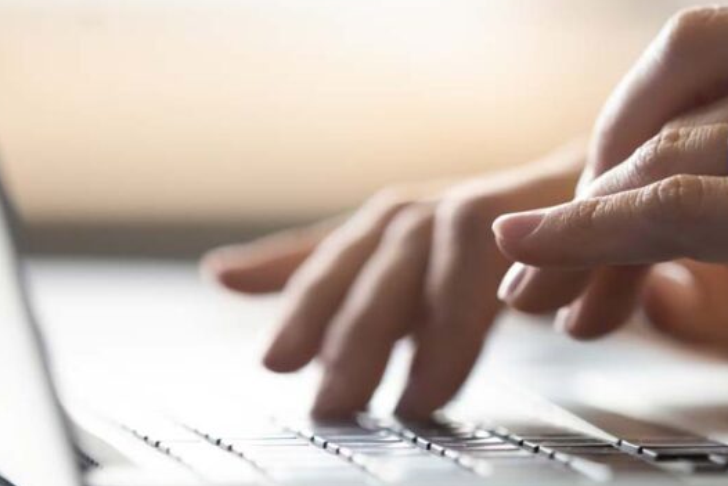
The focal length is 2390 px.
**Q: distance between the keyboard key located at [525, 470] and the laptop keyboard located at [435, 454] in meters?**
That's roughly 0.028 meters.

**Q: distance between point [694, 63] and point [426, 362] in meters?**
That's roughly 0.095 meters.

**Q: distance between point [698, 198] and point [359, 335] in meters?**
That's roughly 0.109 meters.

**What depth does the camera see the laptop keyboard located at [435, 454] at in meters?**
I'd say 0.431 meters.

